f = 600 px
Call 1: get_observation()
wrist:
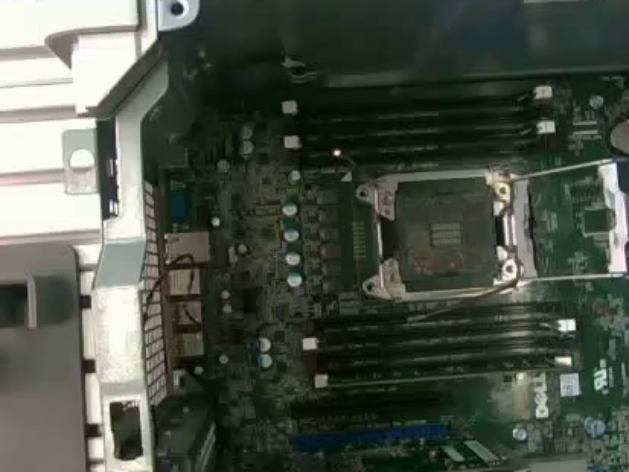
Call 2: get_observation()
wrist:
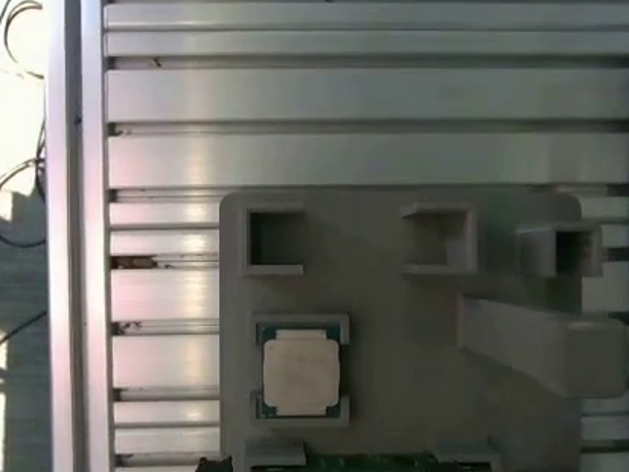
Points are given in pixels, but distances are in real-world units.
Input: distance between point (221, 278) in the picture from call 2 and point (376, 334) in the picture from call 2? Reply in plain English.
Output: Approximately 0.097 m.
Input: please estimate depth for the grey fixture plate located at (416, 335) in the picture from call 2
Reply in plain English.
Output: Somewhere near 0.359 m.
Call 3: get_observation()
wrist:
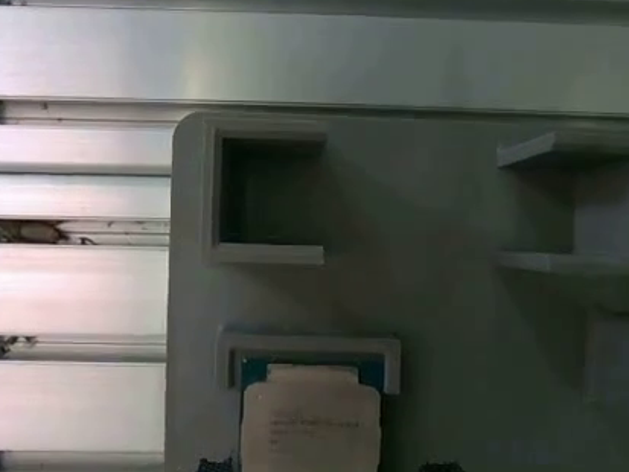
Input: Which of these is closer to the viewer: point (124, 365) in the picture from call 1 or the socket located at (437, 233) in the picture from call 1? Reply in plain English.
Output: Point (124, 365) in the picture from call 1.
